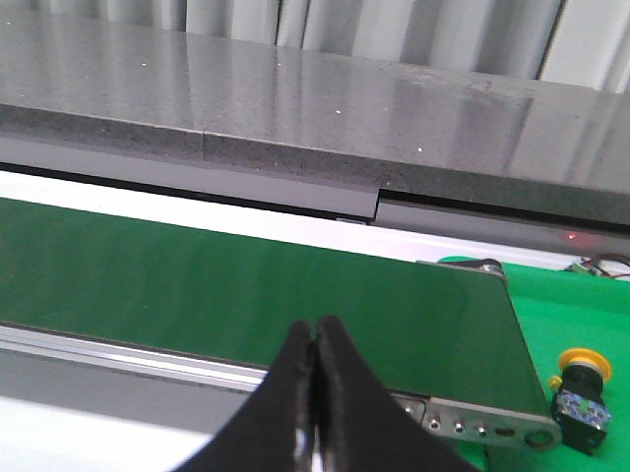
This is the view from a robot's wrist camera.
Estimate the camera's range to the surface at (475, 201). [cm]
57.5

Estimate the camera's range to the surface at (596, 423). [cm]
33.9

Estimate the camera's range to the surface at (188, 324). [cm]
33.1

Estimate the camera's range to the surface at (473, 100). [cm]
85.3

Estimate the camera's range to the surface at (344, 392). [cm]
8.0

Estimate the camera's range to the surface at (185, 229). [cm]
43.2

